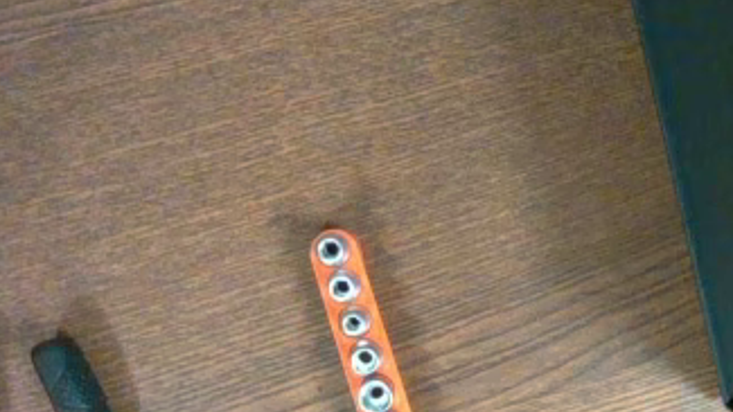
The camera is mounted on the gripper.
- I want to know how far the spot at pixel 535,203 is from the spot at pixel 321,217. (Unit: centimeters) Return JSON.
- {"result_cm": 7.6}
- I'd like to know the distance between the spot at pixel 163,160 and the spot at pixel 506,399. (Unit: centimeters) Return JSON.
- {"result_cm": 14.6}
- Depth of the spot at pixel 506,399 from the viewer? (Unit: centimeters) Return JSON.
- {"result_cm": 25.6}
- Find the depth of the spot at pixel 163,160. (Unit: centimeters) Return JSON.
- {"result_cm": 27.1}
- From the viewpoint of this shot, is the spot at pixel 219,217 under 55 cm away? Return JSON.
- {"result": true}
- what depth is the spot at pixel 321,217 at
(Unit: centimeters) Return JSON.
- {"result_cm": 26.5}
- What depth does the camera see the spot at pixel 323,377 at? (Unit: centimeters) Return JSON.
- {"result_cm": 26.3}
